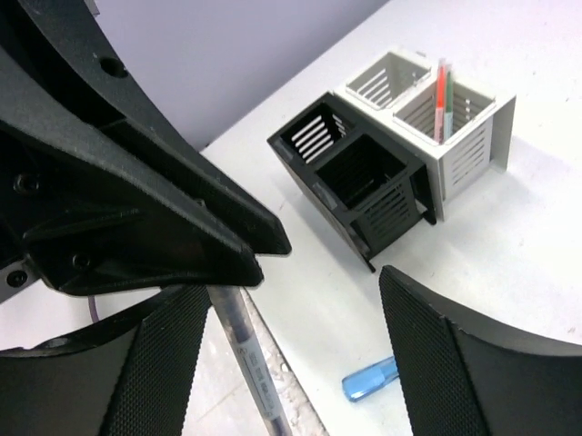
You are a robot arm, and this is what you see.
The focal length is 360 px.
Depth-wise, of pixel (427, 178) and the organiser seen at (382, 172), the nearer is pixel (427, 178).
